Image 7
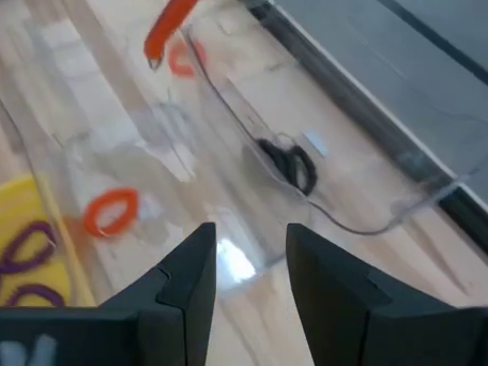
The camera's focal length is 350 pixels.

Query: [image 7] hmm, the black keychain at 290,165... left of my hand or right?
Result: right
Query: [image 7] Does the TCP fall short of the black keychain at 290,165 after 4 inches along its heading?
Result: Yes
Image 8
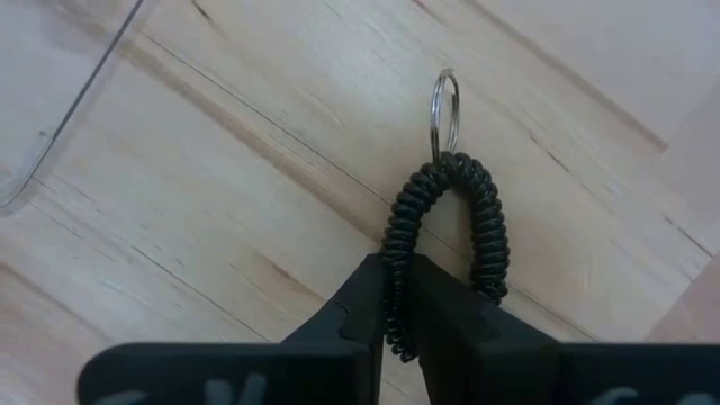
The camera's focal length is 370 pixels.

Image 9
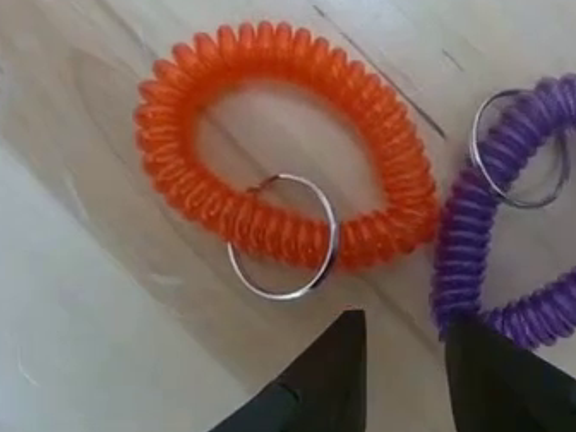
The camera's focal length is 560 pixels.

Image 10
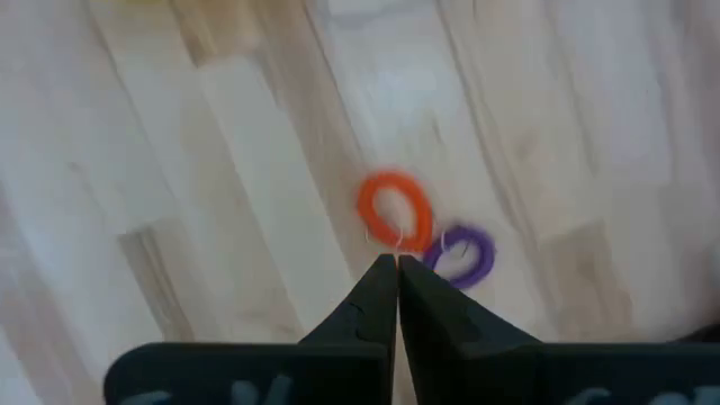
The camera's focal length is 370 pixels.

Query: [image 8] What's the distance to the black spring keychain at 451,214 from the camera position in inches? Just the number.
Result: 3.8
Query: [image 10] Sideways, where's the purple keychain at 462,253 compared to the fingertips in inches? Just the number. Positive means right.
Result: 2.2
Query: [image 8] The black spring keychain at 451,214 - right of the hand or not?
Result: Yes
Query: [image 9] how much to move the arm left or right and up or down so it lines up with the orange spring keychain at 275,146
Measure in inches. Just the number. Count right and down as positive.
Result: [-1.0, -1.3]
